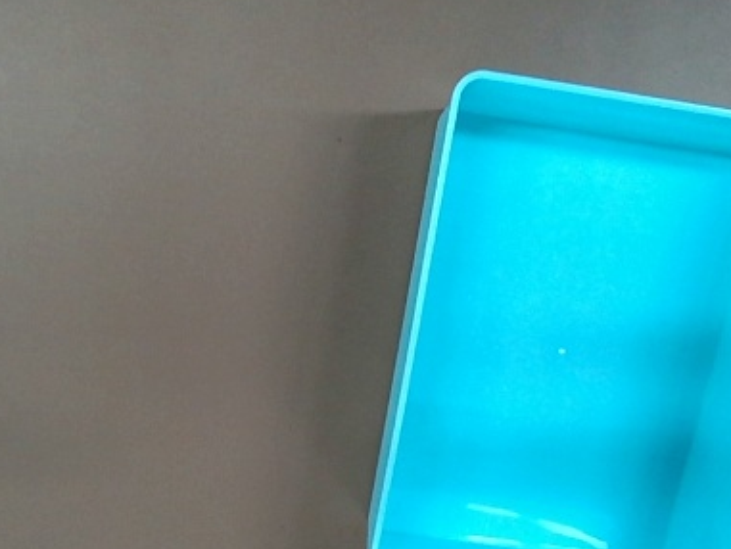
range to the spot at pixel column 342, row 108:
19.4 inches
the spot at pixel column 144, row 62 → the box at column 407, row 365 length:
10.1 inches
measured depth of the box at column 407, row 365:
16.8 inches
the spot at pixel column 306, row 215 depth:
19.7 inches
the spot at pixel column 144, row 62 depth value:
18.9 inches
